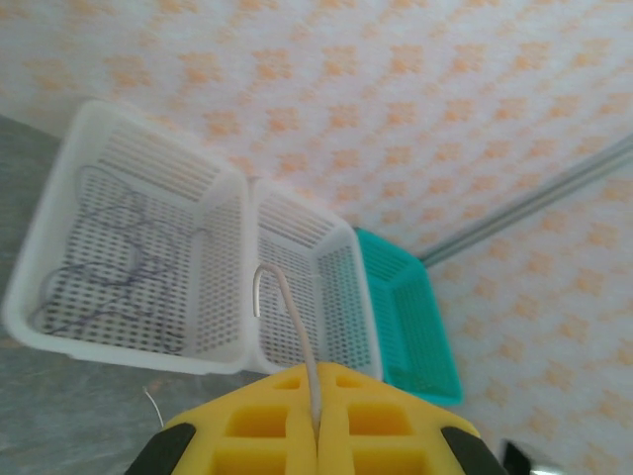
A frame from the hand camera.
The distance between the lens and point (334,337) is 0.725 m.
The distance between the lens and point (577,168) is 0.783 m.
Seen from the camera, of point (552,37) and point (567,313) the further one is point (567,313).
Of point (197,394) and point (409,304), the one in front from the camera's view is point (197,394).
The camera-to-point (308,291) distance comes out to 0.779 m.
